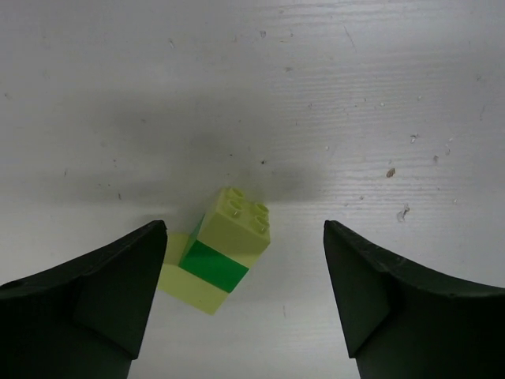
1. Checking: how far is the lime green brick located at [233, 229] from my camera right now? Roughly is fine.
Around 15 cm
